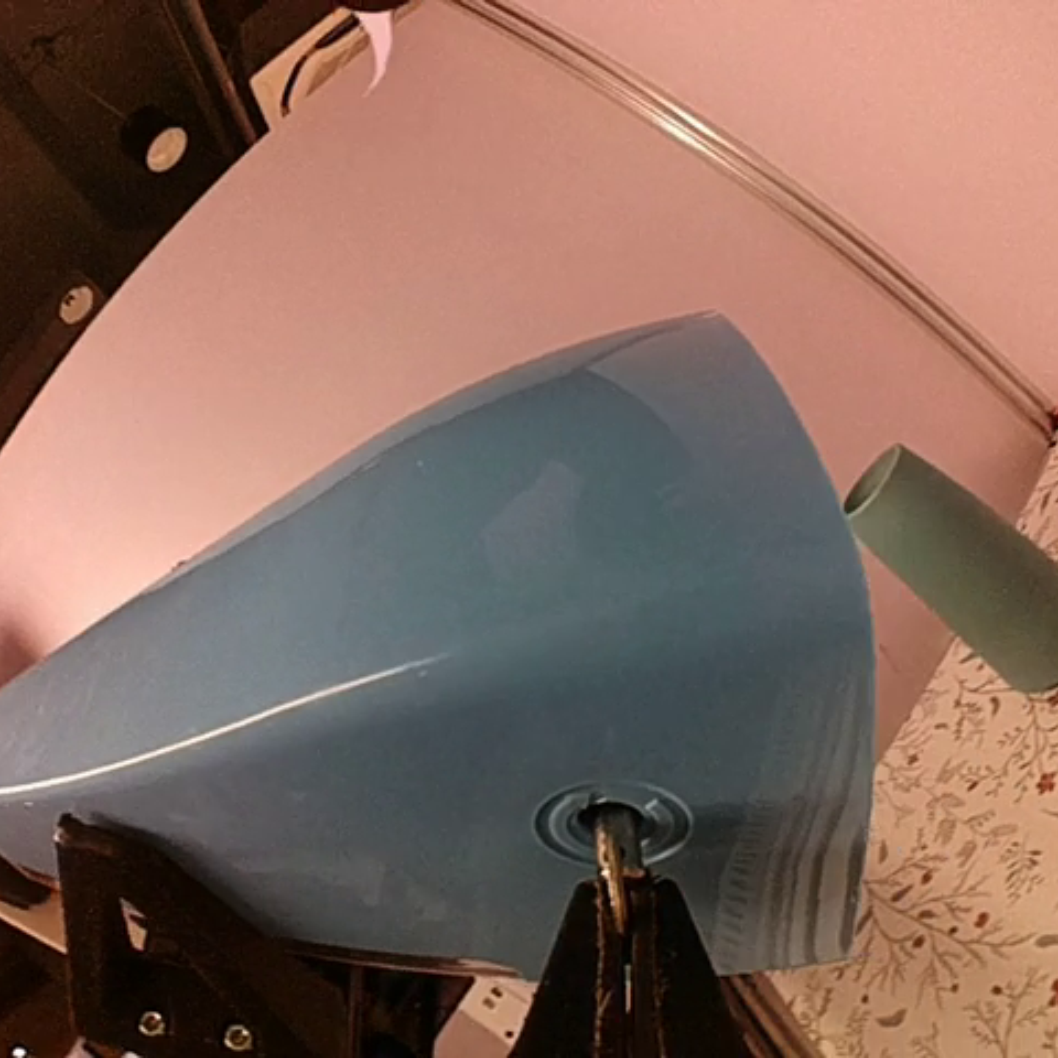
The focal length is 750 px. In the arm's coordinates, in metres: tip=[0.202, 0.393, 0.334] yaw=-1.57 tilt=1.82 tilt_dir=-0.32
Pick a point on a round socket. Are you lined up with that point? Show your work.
Round socket: at (611, 823)
Spot straight below the gripper: (628, 908)
Offset right in the image ≈ 0.011 m, after correcting for the viewing angle (in raw pixels, the point is left of the landing spot)
Offset up in the image ≈ -0.003 m
Image right, in the arm's axes = (cos(yaw), sin(yaw)) = (cos(-1.57), sin(-1.57)) = (0.001, -1.000)
Image up, in the arm's axes = (-sin(yaw), cos(yaw)) = (1.000, 0.001)
Move = offset right × image right + offset up × image up = 0.011 × (0.001, -1.000) + (-0.003) × (1.000, 0.001) = (-0.003, -0.011) m
Target = tip + move = (0.202, 0.393) + (-0.003, -0.011) = (0.199, 0.382) m
Distance to move = √((-0.003)² + (-0.011)²) = 0.011 m
Lined up (within 0.02 m)? 0.011 < 0.02, so yes
